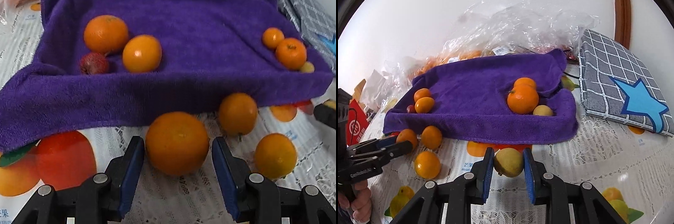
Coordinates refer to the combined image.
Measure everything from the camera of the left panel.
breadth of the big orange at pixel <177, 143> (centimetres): 4
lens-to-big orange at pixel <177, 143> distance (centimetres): 11
